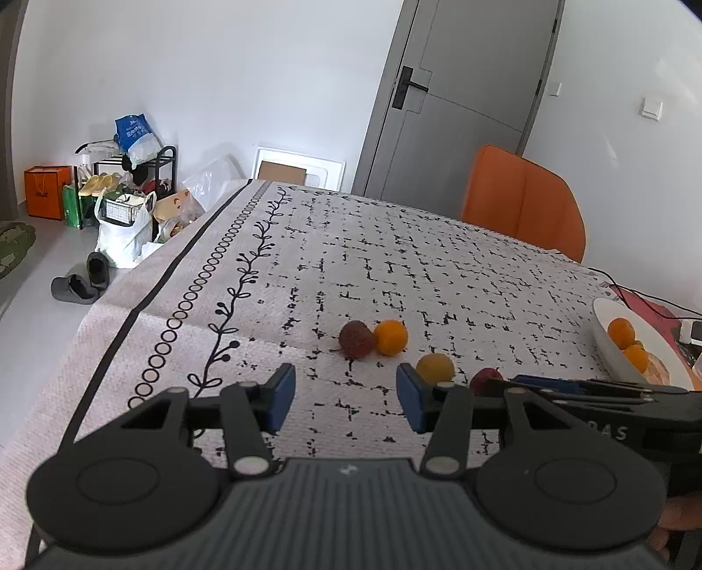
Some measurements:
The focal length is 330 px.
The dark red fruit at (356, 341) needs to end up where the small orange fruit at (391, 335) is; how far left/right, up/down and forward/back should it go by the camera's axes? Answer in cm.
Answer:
right 2.4, up 0.2, forward 1.1
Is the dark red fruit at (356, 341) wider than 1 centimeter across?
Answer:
Yes.
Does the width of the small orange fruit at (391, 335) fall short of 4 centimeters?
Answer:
Yes.
